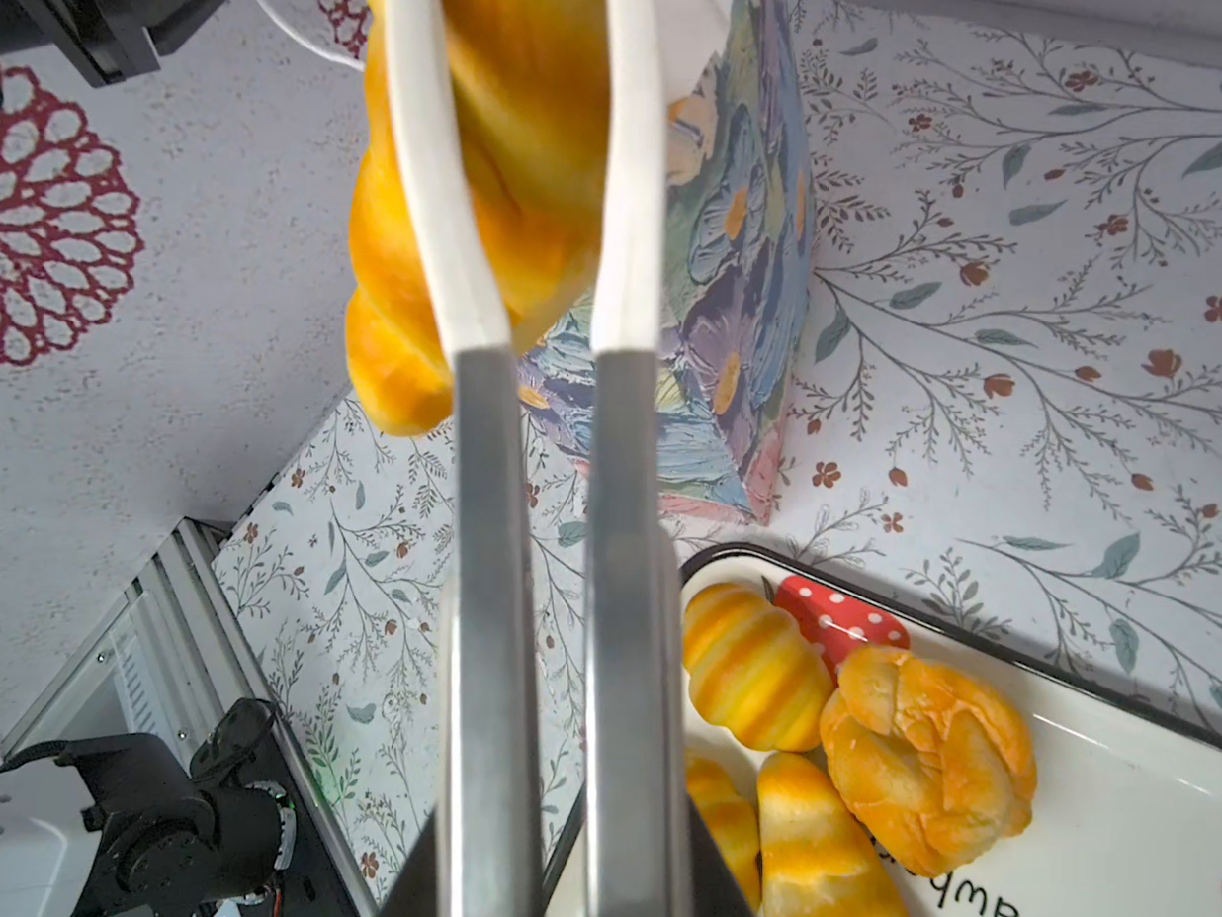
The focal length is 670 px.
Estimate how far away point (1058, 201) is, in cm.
40.8
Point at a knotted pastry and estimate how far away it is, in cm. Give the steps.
Location: (925, 741)
Edges: (859, 819), (990, 688)
Apparent size = √((990 − 859)² + (819 − 688)²) = 185 px
Real size ≈ 8.1 cm
Depth = focal length × real size / apparent size = 670 × 8.1 / 185 = 29.3 cm
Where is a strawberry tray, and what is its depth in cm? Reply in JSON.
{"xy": [1209, 910], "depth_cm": 26.9}
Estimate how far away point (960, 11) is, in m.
0.501
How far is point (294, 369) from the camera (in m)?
0.666
